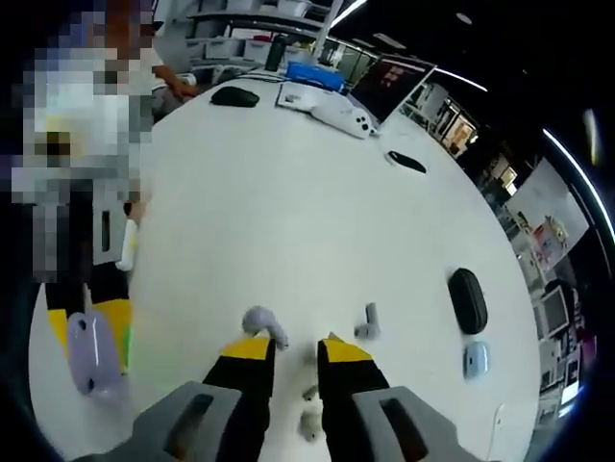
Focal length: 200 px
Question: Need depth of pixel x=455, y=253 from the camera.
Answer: 0.251 m

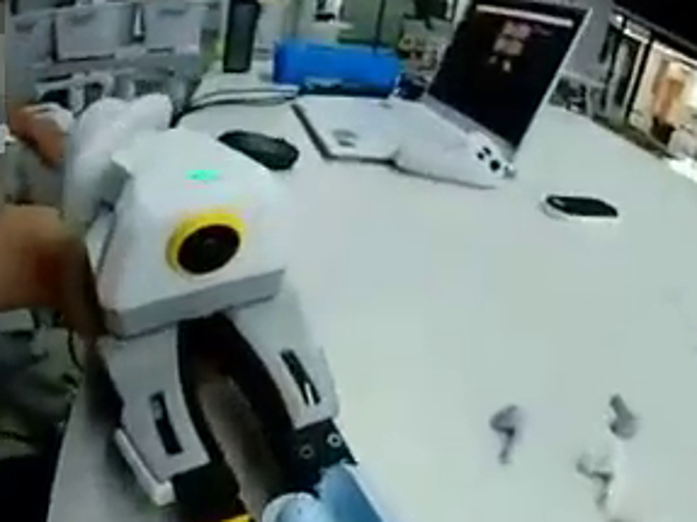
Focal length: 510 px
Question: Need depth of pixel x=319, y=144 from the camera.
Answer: 0.652 m

